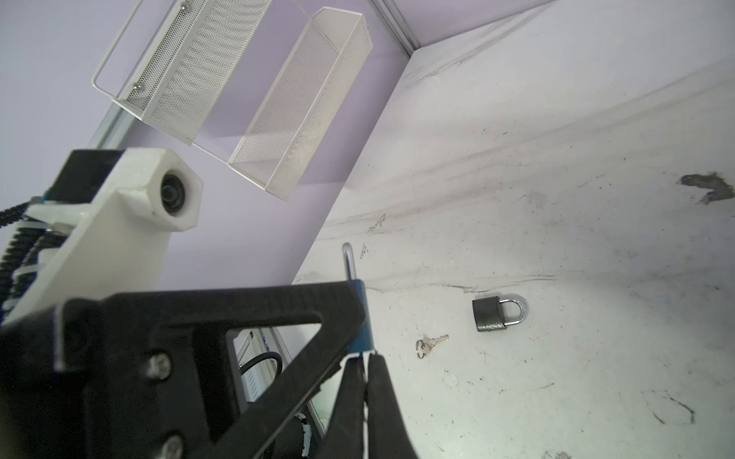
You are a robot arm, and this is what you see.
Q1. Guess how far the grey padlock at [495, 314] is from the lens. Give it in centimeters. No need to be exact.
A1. I'd say 27 cm.

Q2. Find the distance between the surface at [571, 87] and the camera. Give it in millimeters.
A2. Around 327 mm.

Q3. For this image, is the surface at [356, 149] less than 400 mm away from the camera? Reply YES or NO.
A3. NO

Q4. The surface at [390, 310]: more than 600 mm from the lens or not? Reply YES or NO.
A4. NO

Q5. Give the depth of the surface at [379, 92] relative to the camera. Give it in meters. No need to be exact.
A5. 0.66 m or so.

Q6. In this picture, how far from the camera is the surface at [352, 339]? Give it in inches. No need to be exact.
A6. The surface at [352, 339] sits about 4 in away.

